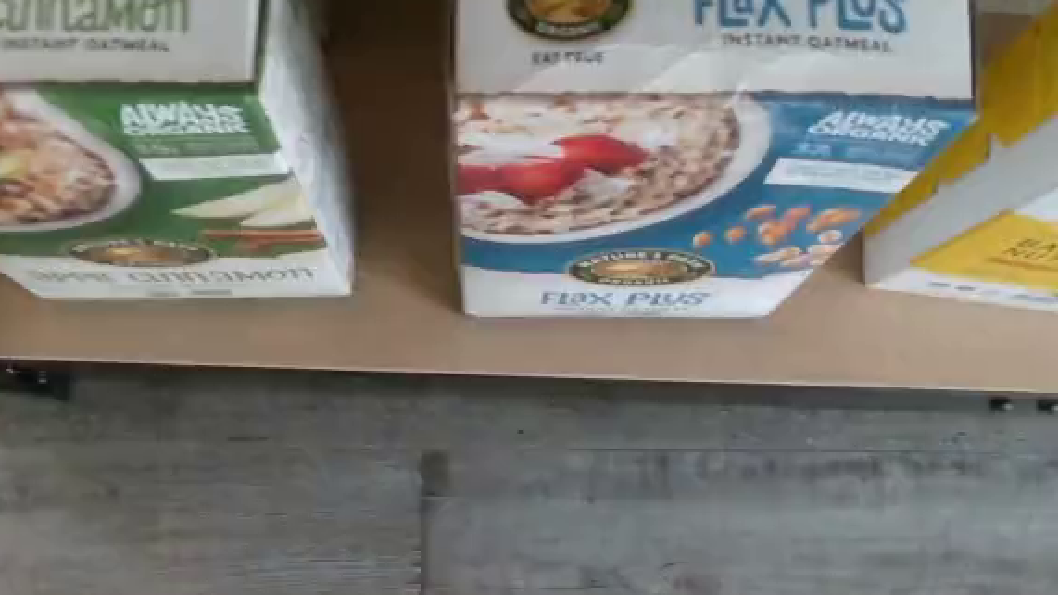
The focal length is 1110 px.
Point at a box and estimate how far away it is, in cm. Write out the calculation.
Location: (693, 106)
Endpoints: (454, 121), (968, 121)
Apparent span = 968 − 454 = 514 px
Physical span ≈ 12.1 cm
Depth = focal length × physical span ÷ apparent span = 1110 × 12.1 ÷ 514 = 26.1 cm
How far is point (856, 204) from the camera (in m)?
0.324
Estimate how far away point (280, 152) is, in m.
0.300
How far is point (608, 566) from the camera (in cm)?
52.7
